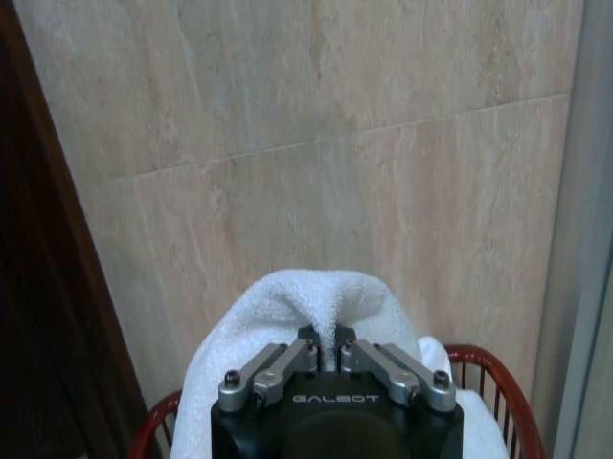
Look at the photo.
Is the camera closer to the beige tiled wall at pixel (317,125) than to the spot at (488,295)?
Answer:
yes
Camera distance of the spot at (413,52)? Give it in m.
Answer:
Close to 0.318 metres.
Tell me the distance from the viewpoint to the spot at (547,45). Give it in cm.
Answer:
31.8 centimetres from the camera.
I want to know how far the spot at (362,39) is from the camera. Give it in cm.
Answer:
Maybe 31.5 centimetres.
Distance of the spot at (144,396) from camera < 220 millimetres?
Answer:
no
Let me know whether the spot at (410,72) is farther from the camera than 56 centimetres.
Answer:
no
